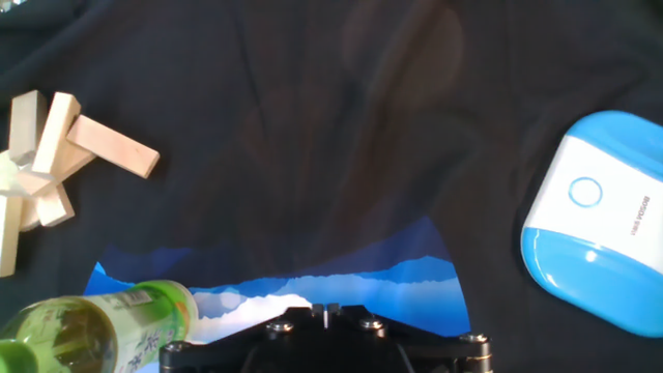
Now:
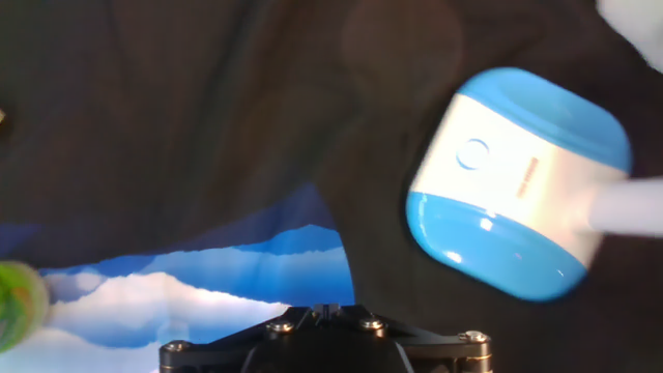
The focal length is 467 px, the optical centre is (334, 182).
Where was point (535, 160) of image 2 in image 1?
[646, 198]
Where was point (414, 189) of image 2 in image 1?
[528, 224]
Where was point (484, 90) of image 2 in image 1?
[591, 132]
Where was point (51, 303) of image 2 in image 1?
[199, 318]
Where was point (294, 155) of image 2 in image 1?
[411, 192]
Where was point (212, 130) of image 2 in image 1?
[339, 168]
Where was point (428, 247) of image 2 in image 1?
[543, 281]
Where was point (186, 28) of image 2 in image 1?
[317, 81]
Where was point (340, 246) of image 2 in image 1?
[455, 277]
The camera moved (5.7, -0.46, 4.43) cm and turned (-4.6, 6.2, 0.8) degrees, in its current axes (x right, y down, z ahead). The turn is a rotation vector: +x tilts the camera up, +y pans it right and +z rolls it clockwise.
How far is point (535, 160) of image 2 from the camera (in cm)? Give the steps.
In image 1: (646, 198)
Lens distortion: small
Corrected for the turn = (646, 198) rotated by (4.6, -6.2, -0.8) degrees = (578, 157)
Disparity in x = 578 − 535 = 43 px
Pixels from centre = 578 − 334 = 244 px
Depth = (focal length × move right − pixels from centre × move ahead) / disparity = (467 × 5.7 − 244 × 4.43) / 43 = (2661.9 − 1080.92) / 43 = 1580.98 / 43 = 36.8 cm
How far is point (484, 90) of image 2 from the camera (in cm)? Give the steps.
In image 1: (591, 132)
Lens distortion: small
Corrected for the turn = (591, 132) rotated by (4.6, -6.2, -0.8) degrees = (530, 94)
Disparity in x = 530 − 484 = 46 px
Pixels from centre = 530 − 334 = 196 px
Depth = (focal length × move right − pixels from centre × move ahead) / disparity = (467 × 5.7 − 196 × 4.43) / 46 = (2661.9 − 868.28) / 46 = 1793.62 / 46 = 39.0 cm
